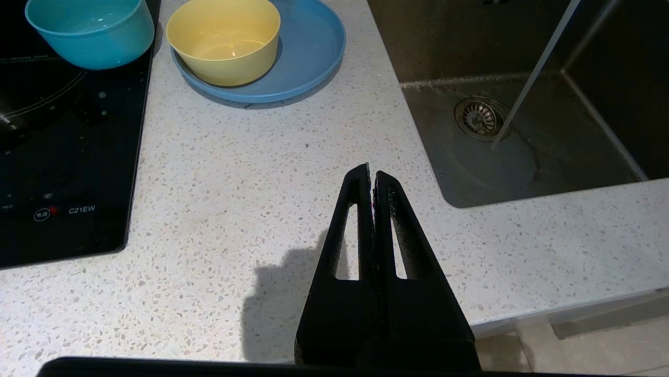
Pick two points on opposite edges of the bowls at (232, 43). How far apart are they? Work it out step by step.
True size ≈ 11.2 cm
Endpoints: (169, 43), (277, 43)
Size in pixels = 277 − 169 = 108 px
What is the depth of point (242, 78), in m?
0.359
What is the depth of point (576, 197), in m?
0.330
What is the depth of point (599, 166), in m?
0.600
